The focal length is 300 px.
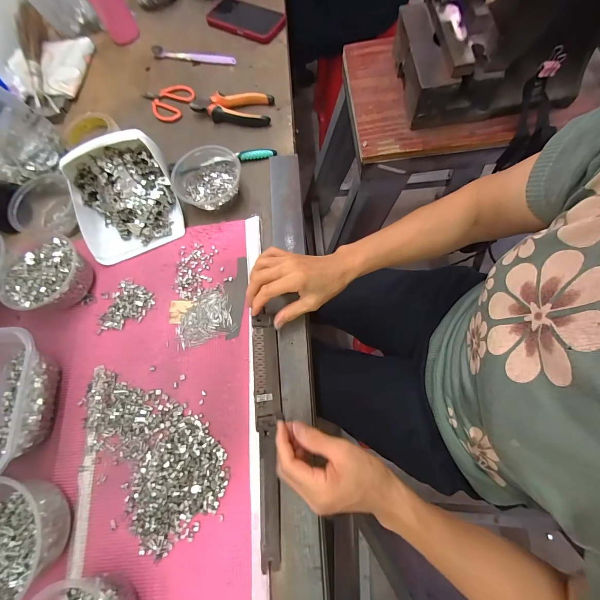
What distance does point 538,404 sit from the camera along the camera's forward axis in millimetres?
244

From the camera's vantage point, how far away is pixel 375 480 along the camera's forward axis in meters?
0.30

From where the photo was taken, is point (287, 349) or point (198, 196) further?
point (198, 196)

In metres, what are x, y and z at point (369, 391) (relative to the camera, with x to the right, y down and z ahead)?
(0.117, 0.155, 0.503)

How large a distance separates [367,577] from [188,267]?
870 millimetres

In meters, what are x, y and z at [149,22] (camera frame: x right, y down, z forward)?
(-0.329, -0.606, 0.652)

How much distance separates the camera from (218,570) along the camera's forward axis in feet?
1.08

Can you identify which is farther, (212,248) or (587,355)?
(212,248)

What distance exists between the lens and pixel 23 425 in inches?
14.86

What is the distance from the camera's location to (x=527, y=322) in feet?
0.88

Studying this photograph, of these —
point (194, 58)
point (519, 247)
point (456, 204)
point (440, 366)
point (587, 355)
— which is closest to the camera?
point (587, 355)

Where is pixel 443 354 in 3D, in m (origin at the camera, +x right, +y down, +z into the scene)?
(0.220, 0.084, 0.456)

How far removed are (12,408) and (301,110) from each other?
5.208 ft

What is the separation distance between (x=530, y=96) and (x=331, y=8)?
72.1 centimetres

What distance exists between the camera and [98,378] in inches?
16.29

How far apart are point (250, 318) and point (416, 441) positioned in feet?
1.05

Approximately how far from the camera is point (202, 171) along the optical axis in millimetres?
496

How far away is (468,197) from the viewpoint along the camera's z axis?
378 millimetres

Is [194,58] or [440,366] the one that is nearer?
[440,366]

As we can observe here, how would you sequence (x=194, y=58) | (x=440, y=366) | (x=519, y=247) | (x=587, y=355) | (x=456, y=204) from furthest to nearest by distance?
(x=194, y=58) → (x=440, y=366) → (x=456, y=204) → (x=519, y=247) → (x=587, y=355)

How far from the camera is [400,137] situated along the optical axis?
0.55 metres

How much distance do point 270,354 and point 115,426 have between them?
0.22 meters

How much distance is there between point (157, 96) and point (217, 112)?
0.15m
